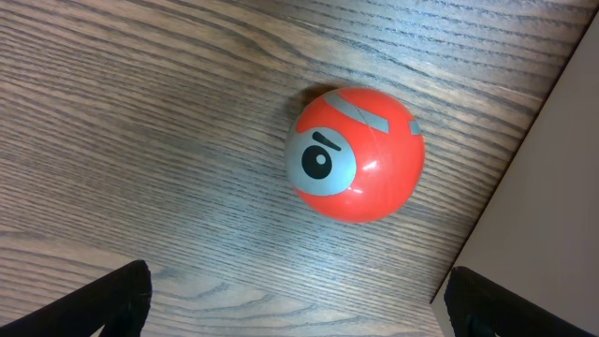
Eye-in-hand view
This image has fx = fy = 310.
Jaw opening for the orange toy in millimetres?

53

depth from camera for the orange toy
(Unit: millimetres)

107

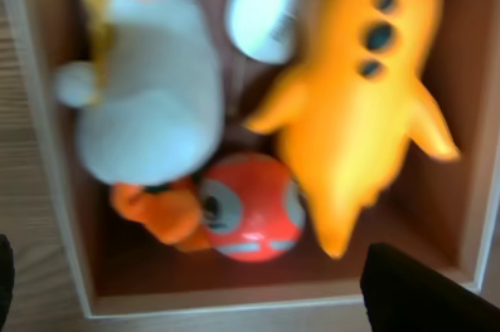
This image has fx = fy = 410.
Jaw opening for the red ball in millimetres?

49

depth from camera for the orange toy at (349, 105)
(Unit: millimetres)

188

